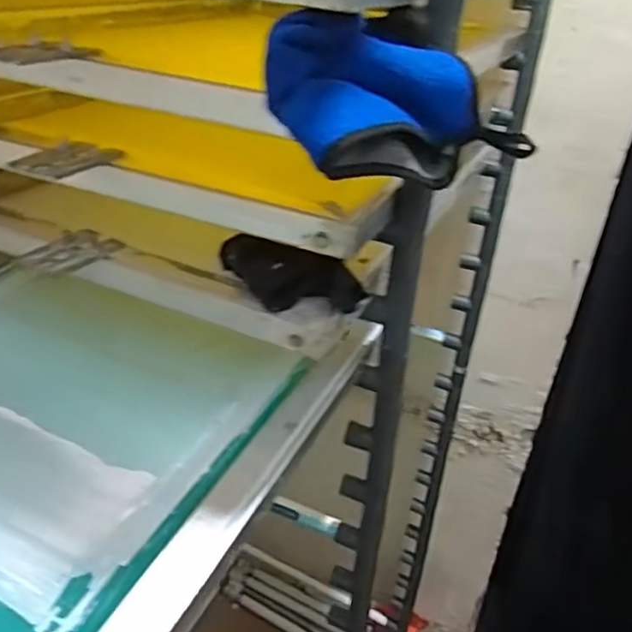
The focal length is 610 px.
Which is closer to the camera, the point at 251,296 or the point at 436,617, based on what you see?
the point at 251,296

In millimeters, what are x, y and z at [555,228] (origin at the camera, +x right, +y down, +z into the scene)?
(412, -151, 1057)

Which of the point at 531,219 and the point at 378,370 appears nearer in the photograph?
the point at 378,370

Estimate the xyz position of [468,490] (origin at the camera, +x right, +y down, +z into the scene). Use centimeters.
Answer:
(34.7, 39.8, 140.6)

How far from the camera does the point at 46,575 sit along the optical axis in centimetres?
41.0

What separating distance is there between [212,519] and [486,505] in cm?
112.8

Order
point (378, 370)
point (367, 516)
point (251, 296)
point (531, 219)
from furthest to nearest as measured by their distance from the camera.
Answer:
point (531, 219) > point (367, 516) > point (378, 370) > point (251, 296)

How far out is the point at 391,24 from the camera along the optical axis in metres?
0.428

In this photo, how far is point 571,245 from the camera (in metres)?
1.059

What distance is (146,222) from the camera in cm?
66.4

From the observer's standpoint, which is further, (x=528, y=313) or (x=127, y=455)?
(x=528, y=313)

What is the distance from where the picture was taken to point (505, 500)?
4.505ft

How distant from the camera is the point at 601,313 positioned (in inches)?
45.91

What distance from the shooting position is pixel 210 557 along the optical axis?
39.6cm

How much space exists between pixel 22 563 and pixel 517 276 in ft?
3.060

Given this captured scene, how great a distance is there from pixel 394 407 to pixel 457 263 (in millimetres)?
503

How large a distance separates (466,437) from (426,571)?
0.417m

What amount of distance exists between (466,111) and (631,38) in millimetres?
680

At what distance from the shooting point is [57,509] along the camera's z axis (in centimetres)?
47.6

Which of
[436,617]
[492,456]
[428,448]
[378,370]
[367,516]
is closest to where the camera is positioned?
[378,370]

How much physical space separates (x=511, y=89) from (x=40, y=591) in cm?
84.6

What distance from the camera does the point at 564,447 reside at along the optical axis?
4.673 ft

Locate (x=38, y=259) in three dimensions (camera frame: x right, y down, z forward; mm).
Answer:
(-229, -47, 507)
